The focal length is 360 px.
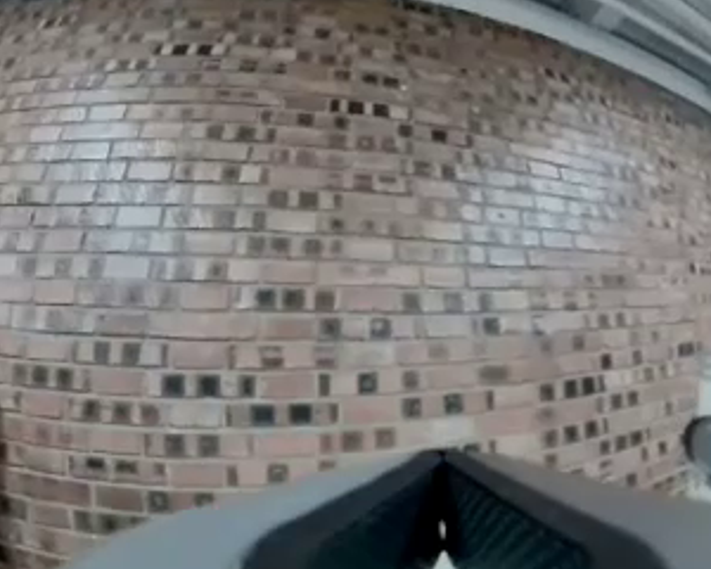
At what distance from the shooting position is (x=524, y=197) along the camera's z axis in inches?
34.41

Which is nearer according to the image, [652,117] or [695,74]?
[652,117]

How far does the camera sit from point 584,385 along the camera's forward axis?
30.12 inches

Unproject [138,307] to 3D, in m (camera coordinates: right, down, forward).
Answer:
(-0.445, 0.047, 0.694)

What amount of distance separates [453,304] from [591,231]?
1.675ft

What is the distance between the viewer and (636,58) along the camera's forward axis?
1174mm

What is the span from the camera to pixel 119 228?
2.372 ft

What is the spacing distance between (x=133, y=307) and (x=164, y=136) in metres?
0.403

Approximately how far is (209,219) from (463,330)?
60.9 cm

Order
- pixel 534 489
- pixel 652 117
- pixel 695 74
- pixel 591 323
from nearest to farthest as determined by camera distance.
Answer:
pixel 534 489
pixel 591 323
pixel 652 117
pixel 695 74

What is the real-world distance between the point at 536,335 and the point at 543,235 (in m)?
0.275

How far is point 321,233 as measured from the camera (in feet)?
2.562

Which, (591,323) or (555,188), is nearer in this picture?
(591,323)

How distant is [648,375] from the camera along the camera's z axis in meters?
0.792

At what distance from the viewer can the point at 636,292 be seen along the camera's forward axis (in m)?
0.853

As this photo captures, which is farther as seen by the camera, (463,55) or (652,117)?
(652,117)

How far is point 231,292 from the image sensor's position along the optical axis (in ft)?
2.386

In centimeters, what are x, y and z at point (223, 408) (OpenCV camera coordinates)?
(-26.0, 24.1, 67.3)

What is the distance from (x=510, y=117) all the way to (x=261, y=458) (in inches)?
43.36

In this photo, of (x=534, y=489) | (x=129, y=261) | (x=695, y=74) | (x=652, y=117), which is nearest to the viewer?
(x=534, y=489)

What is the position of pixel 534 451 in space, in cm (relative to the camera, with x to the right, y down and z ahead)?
(40.3, 39.7, 71.3)

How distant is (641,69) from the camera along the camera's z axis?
1.155m

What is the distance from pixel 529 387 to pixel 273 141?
2.775ft
